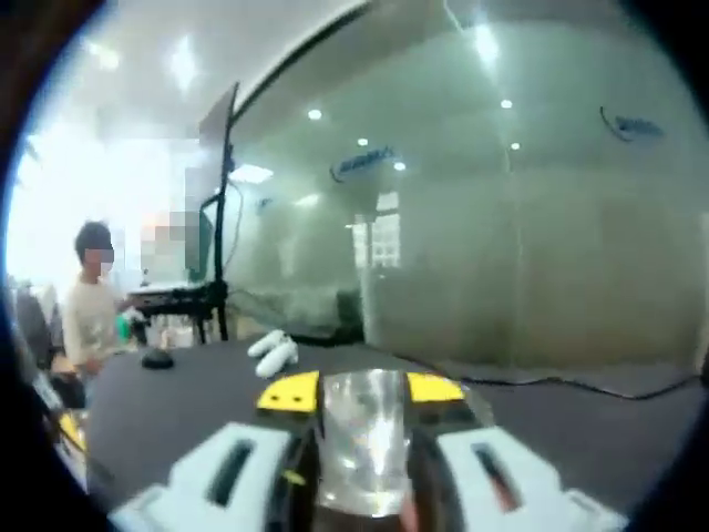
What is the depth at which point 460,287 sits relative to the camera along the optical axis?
481 mm

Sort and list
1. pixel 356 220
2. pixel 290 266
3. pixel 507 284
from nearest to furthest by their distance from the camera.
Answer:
pixel 507 284
pixel 356 220
pixel 290 266

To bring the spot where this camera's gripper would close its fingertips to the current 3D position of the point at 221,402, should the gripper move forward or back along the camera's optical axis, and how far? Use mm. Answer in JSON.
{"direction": "forward", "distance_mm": 161}

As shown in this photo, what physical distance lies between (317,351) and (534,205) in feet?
2.039

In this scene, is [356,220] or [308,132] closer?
[356,220]

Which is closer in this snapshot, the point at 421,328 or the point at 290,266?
the point at 421,328

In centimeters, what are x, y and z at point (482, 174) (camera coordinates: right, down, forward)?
(25.2, -20.3, 42.6)

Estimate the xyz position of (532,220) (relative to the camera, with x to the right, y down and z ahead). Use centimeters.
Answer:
(33.0, -9.7, 36.7)

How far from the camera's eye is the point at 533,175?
353 millimetres

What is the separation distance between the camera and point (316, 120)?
77.0 cm

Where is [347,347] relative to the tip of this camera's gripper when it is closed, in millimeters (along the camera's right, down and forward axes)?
(-60, 162, 492)

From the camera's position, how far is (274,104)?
3.320 ft

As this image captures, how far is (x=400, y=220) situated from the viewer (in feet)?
1.877

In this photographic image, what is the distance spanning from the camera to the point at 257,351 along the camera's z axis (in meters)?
0.500

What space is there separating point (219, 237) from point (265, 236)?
27.3cm

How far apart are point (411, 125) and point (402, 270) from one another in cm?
38.9

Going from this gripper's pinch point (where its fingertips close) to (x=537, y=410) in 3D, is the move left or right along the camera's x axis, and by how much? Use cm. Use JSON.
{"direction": "right", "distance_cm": 24.8}

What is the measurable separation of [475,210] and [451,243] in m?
0.093

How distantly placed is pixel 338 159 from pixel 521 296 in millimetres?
653

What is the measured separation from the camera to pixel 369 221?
2.081 feet

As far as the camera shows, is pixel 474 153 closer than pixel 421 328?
Yes

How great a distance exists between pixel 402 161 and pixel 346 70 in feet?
1.790

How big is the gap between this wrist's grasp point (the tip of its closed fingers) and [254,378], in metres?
0.399

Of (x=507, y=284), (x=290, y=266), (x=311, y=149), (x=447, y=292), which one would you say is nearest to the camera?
(x=507, y=284)

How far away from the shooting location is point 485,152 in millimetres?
414

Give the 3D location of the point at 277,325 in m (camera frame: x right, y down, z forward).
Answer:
(-0.397, 0.256, 0.983)

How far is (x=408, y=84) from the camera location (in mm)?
513
